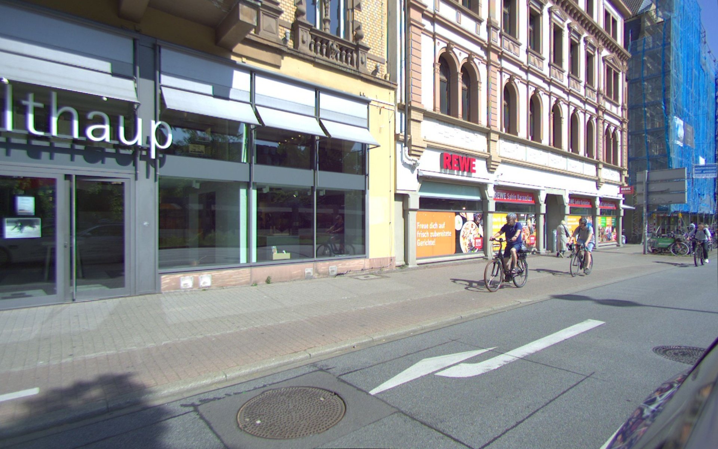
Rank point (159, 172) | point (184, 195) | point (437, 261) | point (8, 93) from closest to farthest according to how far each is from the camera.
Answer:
point (8, 93) < point (159, 172) < point (184, 195) < point (437, 261)

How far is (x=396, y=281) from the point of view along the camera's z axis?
30.3ft

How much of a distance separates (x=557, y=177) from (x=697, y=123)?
2340cm

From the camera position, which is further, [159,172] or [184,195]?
[184,195]

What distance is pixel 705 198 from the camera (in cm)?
3402

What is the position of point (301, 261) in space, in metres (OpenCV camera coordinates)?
(-1.32, 0.99, 9.22)

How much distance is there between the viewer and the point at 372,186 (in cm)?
1096

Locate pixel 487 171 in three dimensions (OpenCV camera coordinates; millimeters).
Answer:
(5314, -1857, 14795)

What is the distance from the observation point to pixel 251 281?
838cm

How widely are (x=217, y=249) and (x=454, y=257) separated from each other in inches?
329

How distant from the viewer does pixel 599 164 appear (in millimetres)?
22585

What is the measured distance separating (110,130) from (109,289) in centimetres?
287

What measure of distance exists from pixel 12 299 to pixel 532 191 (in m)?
18.4

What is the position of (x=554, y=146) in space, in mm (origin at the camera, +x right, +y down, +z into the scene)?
(9886, -3503, 18309)

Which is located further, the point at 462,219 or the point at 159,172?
the point at 462,219

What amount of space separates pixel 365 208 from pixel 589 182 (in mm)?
17563

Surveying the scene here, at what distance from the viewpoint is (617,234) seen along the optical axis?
1002 inches

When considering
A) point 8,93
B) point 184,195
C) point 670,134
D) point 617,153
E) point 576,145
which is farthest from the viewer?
point 670,134

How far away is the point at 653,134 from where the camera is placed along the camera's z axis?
28376 mm

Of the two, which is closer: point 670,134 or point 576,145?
point 576,145

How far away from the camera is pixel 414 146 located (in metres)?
11.8

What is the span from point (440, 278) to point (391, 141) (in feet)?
14.0

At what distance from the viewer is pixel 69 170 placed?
20.8 feet
